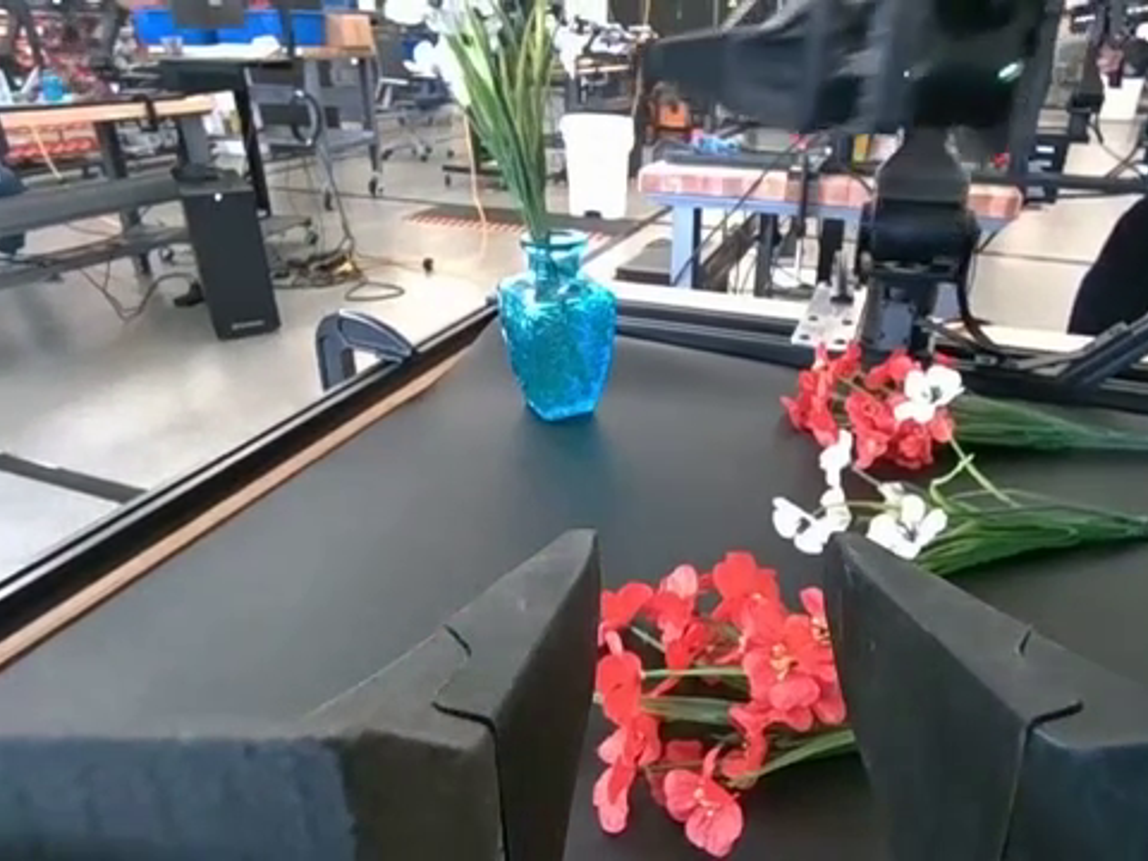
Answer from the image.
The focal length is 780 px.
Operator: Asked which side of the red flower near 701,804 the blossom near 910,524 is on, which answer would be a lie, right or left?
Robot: left
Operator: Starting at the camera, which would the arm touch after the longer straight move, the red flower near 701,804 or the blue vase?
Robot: the blue vase
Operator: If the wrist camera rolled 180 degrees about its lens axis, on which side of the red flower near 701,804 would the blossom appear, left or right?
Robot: left
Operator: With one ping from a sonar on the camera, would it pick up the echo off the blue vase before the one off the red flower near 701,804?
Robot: no
